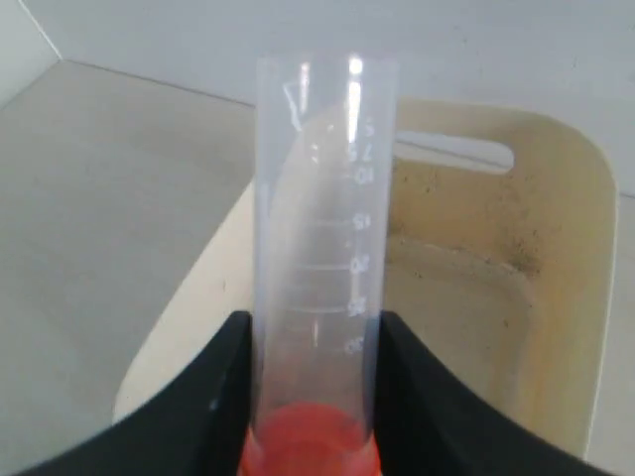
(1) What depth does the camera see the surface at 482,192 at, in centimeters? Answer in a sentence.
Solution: The distance between the lens and the surface at 482,192 is 32.2 cm.
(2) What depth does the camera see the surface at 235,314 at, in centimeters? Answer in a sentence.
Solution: The distance between the lens and the surface at 235,314 is 11.4 cm.
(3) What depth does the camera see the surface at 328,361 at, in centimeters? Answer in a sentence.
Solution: The distance between the lens and the surface at 328,361 is 10.2 cm.
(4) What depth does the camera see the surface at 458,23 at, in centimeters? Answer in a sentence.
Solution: The distance between the lens and the surface at 458,23 is 33.5 cm.
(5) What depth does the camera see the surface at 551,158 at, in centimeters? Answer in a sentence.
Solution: The distance between the lens and the surface at 551,158 is 26.5 cm.
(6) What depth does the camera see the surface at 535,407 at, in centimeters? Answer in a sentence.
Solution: The distance between the lens and the surface at 535,407 is 29.1 cm.
